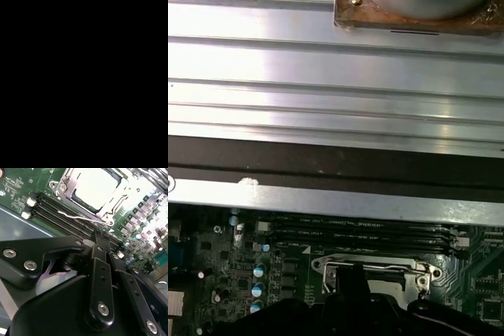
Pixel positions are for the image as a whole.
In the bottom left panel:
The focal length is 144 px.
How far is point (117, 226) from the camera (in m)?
0.21
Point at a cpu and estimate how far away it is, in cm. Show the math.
Position in the image: (94, 184)
Edge pixels: (86, 203), (107, 172)
Span in pixels = √((107 − 86)² + (203 − 172)²) = 37 px
Real span ≈ 4.3 cm
Depth = focal length × real span ÷ span in pixels = 144 × 4.3 ÷ 37 = 16.7 cm
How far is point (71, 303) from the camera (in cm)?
6.6
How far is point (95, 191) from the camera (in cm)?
17.8
